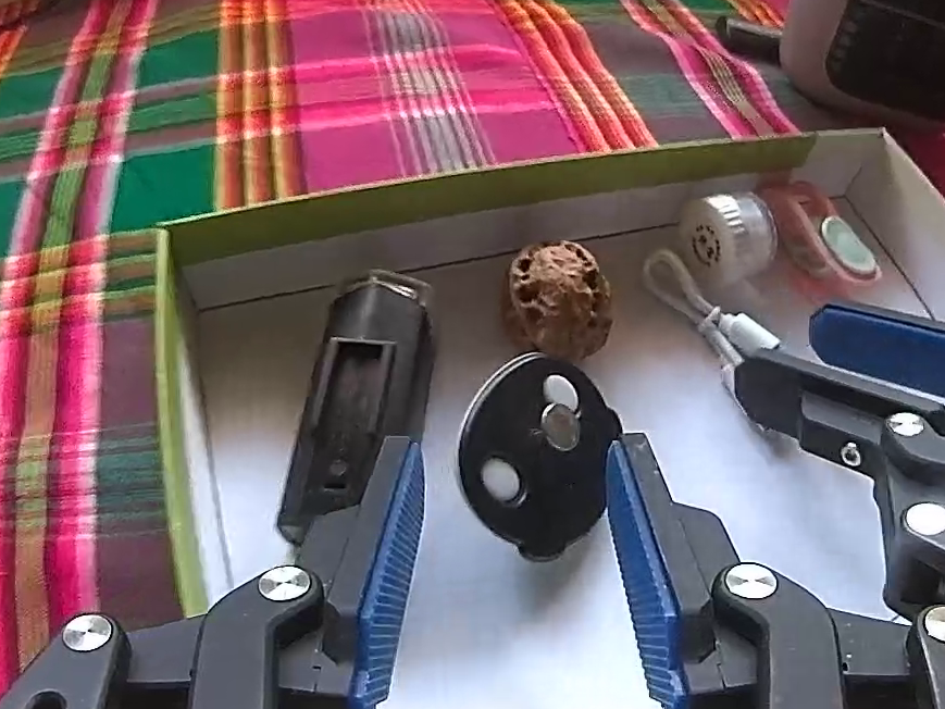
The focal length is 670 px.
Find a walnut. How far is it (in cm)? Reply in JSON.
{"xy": [559, 296], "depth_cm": 16.1}
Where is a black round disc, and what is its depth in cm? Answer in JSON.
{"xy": [541, 459], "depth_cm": 13.8}
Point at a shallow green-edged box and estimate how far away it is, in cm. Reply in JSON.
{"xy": [405, 198], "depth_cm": 16.9}
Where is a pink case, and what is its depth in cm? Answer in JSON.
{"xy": [829, 241], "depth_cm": 19.5}
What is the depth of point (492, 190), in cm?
17.8
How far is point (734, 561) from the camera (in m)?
0.085
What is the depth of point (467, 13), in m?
0.290
